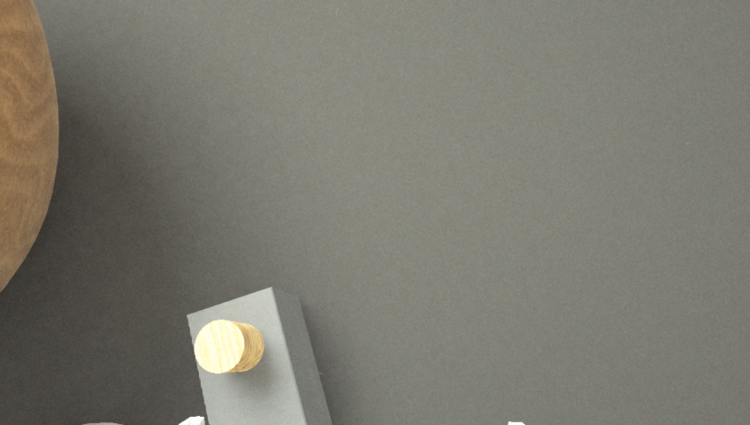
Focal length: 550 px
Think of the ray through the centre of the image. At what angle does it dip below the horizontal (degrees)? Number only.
73
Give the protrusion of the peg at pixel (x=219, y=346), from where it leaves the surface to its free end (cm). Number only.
2.0
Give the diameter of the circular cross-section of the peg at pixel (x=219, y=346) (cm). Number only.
1.7
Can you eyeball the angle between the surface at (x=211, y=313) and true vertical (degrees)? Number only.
89
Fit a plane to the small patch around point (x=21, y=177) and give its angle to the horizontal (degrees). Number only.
67
